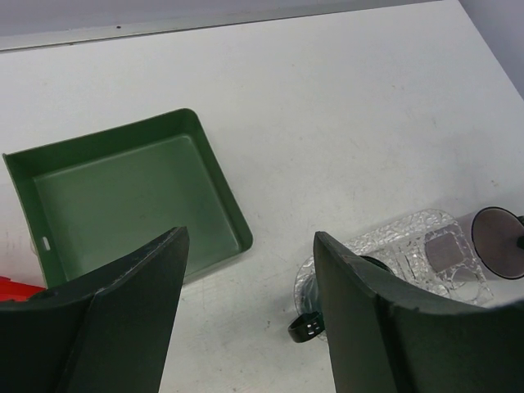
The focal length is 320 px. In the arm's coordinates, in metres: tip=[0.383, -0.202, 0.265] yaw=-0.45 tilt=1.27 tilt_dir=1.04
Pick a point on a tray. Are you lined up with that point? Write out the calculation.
Tray: pixel (101, 192)
Spot straight below the gripper: (205, 290)
Gap right in the picture ≈ -0.131 m
Gap up in the picture ≈ 0.106 m
Picture right, in the arm's axes = (cos(yaw), sin(yaw)) = (cos(-0.45), sin(-0.45)) = (0.900, -0.435)
Picture up, in the arm's axes = (-sin(yaw), cos(yaw)) = (0.435, 0.900)
Move = gap right × picture right + gap up × picture up = -0.131 × (0.900, -0.435) + 0.106 × (0.435, 0.900) = (-0.072, 0.152) m
New position = tip + move = (0.383, -0.202) + (-0.072, 0.152) = (0.311, -0.050) m
Distance to move = √((-0.072)² + 0.152²) = 0.168 m
Lined up (within 0.02 m)? 0.168 ≥ 0.02, so no
